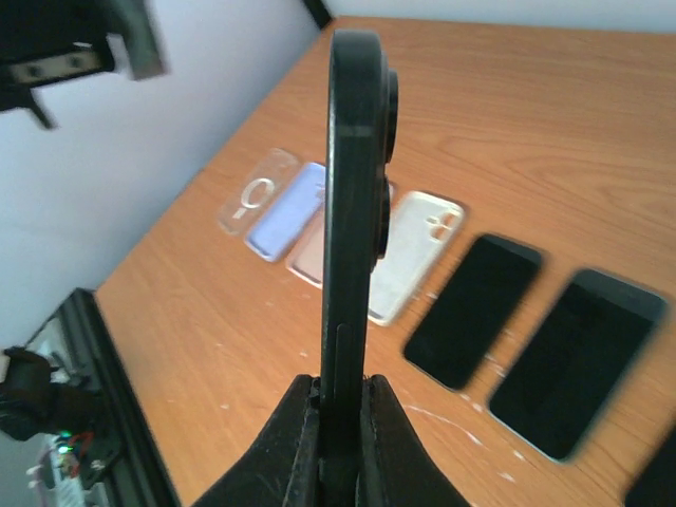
Distance of point (370, 448) relative to point (29, 78)?
(a) 11.9 cm (b) 24.5 cm
Answer:
b
In this picture, how far from the camera is point (473, 273)?
(a) 10.8 cm (b) 39.4 cm (c) 20.6 cm (d) 5.6 cm
Answer:
b
What's the depth to point (474, 315)?
(a) 37.3 cm (b) 12.3 cm (c) 17.8 cm (d) 25.7 cm
Answer:
a
